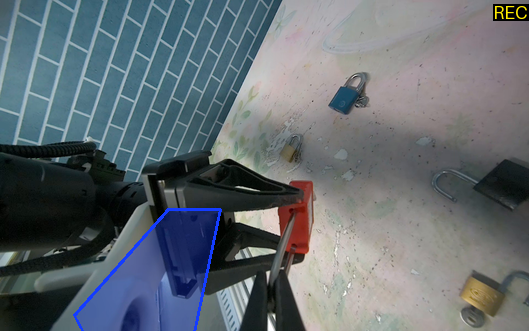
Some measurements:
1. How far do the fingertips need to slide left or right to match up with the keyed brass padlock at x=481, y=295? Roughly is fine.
179 millimeters right
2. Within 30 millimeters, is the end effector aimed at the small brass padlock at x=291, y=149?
no
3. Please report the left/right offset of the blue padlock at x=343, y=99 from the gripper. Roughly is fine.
124 millimeters right
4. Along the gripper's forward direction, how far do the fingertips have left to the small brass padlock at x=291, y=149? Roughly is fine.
283 millimeters
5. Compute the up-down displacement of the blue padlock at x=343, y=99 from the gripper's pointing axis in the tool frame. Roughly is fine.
51 millimeters up
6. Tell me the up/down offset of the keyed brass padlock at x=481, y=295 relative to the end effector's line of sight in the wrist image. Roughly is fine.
67 millimeters down
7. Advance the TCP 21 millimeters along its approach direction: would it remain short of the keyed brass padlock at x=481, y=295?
yes
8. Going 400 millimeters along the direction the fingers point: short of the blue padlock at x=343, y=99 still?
no
